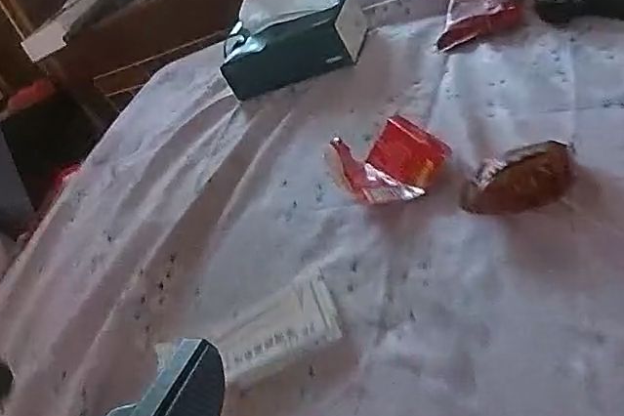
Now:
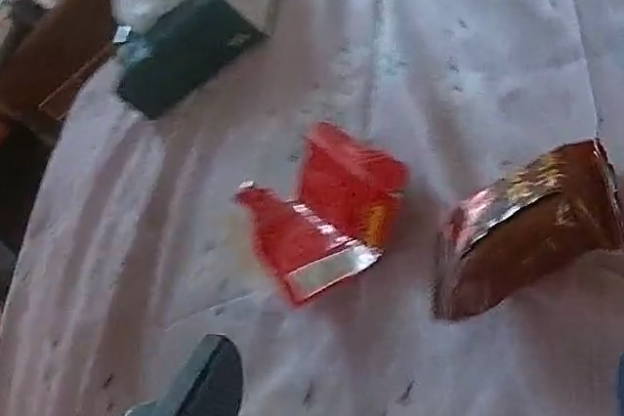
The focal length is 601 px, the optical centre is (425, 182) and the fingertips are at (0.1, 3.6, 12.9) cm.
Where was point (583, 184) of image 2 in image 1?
[558, 153]
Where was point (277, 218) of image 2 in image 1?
[356, 161]
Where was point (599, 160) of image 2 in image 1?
[568, 153]
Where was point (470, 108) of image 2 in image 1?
[496, 126]
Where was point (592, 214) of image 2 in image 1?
[559, 172]
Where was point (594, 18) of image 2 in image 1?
[585, 90]
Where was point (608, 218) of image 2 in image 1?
[568, 178]
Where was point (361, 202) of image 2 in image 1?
[418, 159]
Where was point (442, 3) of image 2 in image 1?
[491, 66]
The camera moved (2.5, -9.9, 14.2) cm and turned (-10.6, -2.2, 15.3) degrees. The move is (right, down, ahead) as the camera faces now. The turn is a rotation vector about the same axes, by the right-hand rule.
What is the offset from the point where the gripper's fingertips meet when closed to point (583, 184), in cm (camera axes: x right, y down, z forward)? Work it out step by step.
In image 1: (558, 153)
Lens distortion: small
Corrected for the turn = (558, 153) rotated by (10.6, 2.2, -15.3) degrees = (559, 1)
Shift in y = 1 - 184 = -183 px
Pixels from centre = 1 - 182 = -181 px
Depth = (focal length * move down - pixels from centre * move ahead) / shift = (601 * (-9.9) - (-181) * 14.2) / (-183) = (-5949.9 - (-2570.2)) / (-183) = -3379.7 / (-183) = 18.5 cm
Right of the camera = (x - centre x) * depth / focal length = (583 - 425) * 18.5 / 601 = 4.9 cm
Down from the camera = (y - centre y) * depth / focal length = (184 - 182) * 18.5 / 601 = 0.1 cm
Offset = (right, down, depth) - fingertips = (4.9, 0.1, 18.5) - (0.1, 3.6, 12.9) = (4.8, -3.5, 5.6) cm
Would closing now pinch that exact spot? no
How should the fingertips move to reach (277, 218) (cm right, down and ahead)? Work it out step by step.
In image 1: (356, 161)
Lens distortion: small
Corrected for the turn = (356, 161) rotated by (10.6, 2.2, -15.3) degrees = (360, 66)
Shift in y = 66 - 218 = -152 px
Pixels from centre = 66 - 182 = -116 px
Depth = (focal length * move down - pixels from centre * move ahead) / shift = (601 * (-9.9) - (-116) * 14.2) / (-152) = (-5949.9 - (-1647.2)) / (-152) = -4302.7 / (-152) = 28.3 cm
Right of the camera = (x - centre x) * depth / focal length = (277 - 425) * 28.3 / 601 = -7.0 cm
Down from the camera = (y - centre y) * depth / focal length = (218 - 182) * 28.3 / 601 = 1.7 cm
Offset = (right, down, depth) - fingertips = (-7.0, 1.7, 28.3) - (0.1, 3.6, 12.9) = (-7.1, -1.9, 15.4) cm
Would closing now pinch that exact spot? no
